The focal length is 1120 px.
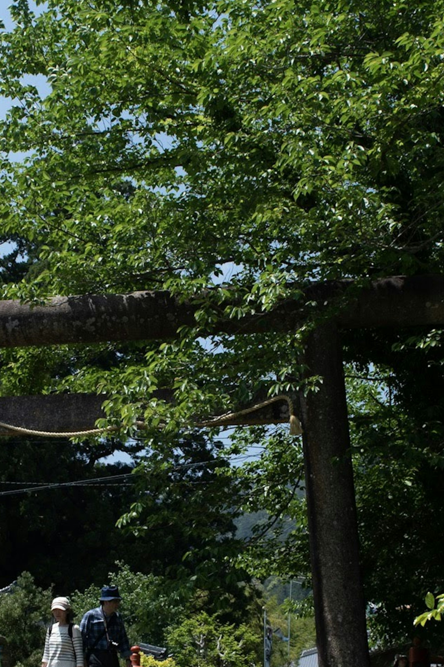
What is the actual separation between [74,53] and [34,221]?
5.98ft

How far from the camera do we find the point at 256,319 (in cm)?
978

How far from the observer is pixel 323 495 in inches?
380

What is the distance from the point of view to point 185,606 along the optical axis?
13471 mm

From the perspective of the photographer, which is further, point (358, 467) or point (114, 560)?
point (114, 560)

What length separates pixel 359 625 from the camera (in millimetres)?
9285

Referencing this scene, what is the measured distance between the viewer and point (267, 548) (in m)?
12.9

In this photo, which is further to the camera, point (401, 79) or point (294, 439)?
point (294, 439)

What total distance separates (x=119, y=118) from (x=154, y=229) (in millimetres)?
2339

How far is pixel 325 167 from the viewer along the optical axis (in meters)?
8.84

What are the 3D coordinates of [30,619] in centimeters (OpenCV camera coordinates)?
(-511, 760, 2906)

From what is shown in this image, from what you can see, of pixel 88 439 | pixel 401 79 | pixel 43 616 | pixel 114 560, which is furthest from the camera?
pixel 114 560

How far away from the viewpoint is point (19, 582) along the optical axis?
1203 inches

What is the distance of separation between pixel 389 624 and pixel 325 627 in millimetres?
3844

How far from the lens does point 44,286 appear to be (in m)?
10.00

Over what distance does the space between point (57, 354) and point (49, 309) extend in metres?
2.22

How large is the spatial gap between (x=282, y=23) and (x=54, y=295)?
117 inches

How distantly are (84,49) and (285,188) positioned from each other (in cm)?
310

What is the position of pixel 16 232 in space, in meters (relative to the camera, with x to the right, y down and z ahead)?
(-2.07, -1.00, 11.42)

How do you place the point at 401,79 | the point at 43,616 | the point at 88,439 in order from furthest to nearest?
the point at 43,616 → the point at 88,439 → the point at 401,79

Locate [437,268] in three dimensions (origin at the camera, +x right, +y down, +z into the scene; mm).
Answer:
(2039, -598, 10728)

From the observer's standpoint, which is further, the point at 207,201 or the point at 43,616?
the point at 43,616

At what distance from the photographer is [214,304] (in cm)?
944
